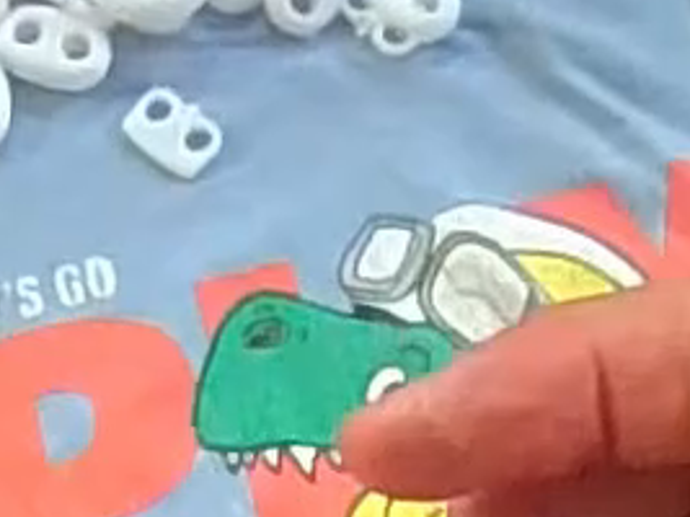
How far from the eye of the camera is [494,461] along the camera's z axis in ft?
0.56

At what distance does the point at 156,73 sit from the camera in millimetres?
322

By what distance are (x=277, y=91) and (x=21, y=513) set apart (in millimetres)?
94

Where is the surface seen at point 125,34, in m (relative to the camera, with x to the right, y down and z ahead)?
(-0.042, -0.043, 0.325)

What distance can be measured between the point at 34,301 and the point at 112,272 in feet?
0.05

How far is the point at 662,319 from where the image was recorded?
16.6cm

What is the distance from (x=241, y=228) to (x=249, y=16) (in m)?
0.04

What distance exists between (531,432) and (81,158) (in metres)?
0.17

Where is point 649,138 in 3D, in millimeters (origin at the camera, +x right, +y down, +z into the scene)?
(56, -22, 320)

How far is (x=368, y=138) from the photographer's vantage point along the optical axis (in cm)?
31.9

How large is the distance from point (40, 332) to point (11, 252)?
0.055ft

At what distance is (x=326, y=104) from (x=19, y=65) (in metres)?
0.06

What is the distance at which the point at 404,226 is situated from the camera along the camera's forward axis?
31.2 centimetres

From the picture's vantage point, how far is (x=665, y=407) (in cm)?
16.6

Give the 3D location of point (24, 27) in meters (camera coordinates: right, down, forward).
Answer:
(-0.061, -0.044, 0.319)

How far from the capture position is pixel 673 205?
31.6 centimetres

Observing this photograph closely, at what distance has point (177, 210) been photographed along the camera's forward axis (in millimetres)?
312

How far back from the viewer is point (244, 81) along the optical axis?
32.3cm
